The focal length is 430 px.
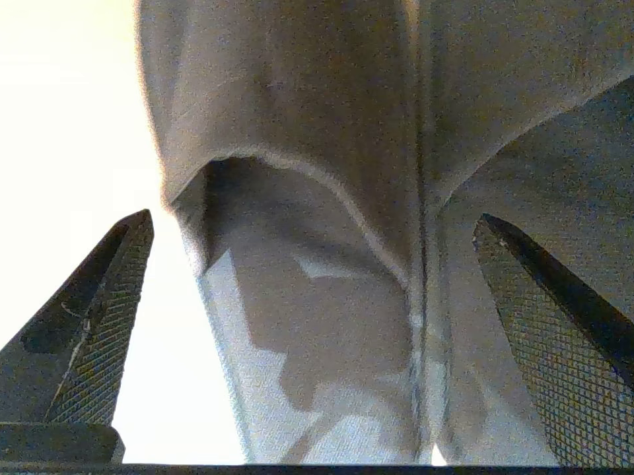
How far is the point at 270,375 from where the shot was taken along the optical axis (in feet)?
0.56

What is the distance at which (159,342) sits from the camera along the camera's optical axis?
0.845 feet

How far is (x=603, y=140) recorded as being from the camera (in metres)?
0.17

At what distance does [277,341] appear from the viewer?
168mm

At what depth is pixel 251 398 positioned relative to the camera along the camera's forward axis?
17.0 cm

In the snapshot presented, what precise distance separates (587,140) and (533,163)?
2.0cm

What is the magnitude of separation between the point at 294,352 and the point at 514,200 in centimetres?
10.6

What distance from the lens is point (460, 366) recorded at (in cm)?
17.6

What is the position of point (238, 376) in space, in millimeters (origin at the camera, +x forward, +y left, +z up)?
(170, 32, -56)

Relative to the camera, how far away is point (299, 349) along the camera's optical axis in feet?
0.55

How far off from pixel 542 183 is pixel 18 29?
9.33 inches

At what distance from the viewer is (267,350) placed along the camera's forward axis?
168 mm

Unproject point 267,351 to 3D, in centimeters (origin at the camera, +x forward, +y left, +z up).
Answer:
(16.9, 2.0, -4.5)

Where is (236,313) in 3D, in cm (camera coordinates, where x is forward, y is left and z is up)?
(16.8, 3.2, -3.0)

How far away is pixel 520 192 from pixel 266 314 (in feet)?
0.37

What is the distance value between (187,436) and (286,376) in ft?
0.43

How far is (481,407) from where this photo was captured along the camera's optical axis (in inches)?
6.94

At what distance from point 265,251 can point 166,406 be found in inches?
6.03
